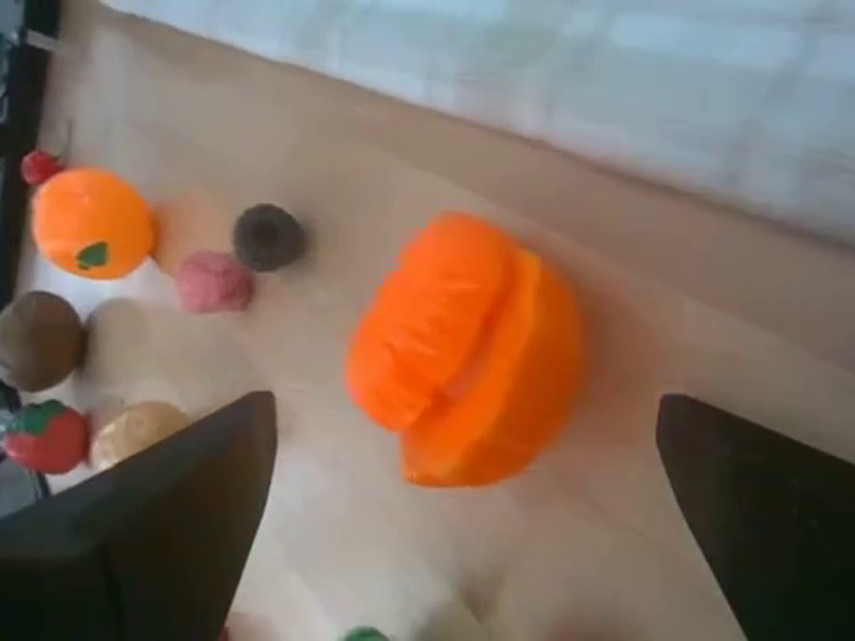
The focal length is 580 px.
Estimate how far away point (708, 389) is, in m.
0.11
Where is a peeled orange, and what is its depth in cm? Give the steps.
Position in the image: (465, 348)
Edge pixels: (401, 461), (542, 257)
Size in pixels = sqrt((542 - 401)^2 + (461 - 257)^2) = 248 px
Real size: about 4.9 cm
Depth = focal length * real size / size in pixels = 580 * 4.9 / 248 = 11.5 cm
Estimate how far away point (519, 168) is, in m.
0.15
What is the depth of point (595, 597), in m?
0.12
